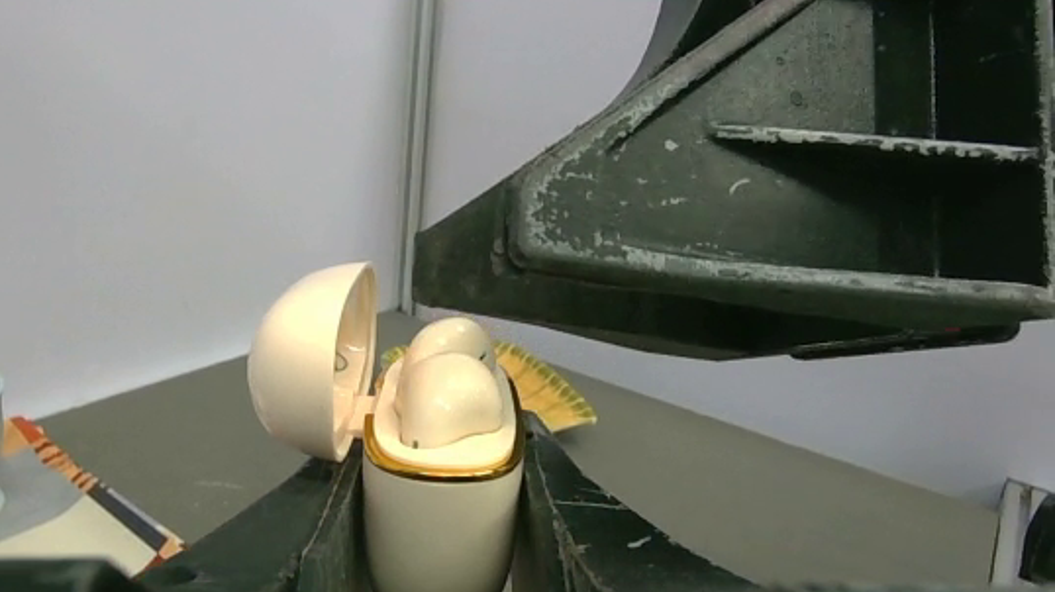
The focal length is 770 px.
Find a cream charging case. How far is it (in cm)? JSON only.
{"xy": [438, 506], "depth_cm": 9.9}
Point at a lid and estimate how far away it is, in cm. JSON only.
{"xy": [312, 355], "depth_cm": 10.0}
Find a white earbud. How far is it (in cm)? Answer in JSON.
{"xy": [448, 391], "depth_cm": 10.3}
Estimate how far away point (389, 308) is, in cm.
109.2
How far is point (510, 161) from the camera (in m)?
0.951
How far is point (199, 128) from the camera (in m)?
0.779
